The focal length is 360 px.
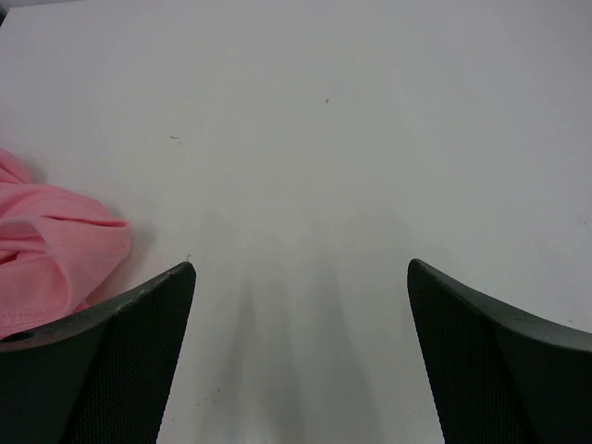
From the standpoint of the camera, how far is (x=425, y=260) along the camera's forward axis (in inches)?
9.23

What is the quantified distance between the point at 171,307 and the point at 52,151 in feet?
0.837

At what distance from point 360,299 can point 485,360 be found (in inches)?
5.45

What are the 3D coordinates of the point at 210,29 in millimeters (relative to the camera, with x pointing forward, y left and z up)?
(380, 96, 206)

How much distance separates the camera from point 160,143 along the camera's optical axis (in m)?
0.297

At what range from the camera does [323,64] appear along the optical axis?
341mm

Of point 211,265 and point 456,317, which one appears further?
point 211,265

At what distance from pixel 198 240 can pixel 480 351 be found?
0.198 m

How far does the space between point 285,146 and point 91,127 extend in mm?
172

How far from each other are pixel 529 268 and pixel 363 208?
0.112m

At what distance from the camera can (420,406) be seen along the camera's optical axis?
19.2cm

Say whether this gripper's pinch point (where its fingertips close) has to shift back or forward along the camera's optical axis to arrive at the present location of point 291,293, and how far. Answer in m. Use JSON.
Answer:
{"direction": "forward", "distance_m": 0.077}

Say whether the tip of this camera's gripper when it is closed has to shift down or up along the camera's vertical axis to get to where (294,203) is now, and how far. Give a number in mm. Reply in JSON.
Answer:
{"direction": "up", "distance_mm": 33}

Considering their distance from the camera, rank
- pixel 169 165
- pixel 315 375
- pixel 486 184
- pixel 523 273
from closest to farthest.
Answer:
pixel 315 375
pixel 523 273
pixel 486 184
pixel 169 165

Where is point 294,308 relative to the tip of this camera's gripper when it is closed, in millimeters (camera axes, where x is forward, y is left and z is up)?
(72, 2, -33)

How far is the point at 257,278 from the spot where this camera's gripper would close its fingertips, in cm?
8.9

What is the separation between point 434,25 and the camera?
36.6cm

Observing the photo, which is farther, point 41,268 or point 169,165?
point 169,165

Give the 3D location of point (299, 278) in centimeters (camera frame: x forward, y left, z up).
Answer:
(23.1, 0.1, -3.5)

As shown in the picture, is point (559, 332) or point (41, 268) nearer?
point (559, 332)

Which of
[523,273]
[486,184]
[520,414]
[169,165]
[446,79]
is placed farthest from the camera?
[446,79]

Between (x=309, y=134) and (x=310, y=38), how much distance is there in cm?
13.3

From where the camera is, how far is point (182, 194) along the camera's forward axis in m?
0.269

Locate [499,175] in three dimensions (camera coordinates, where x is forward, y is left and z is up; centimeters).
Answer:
(26.6, -14.6, 3.6)

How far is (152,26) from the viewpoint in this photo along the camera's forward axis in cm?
38.8

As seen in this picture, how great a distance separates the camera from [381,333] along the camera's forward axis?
21.2cm

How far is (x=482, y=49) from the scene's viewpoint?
0.343 meters
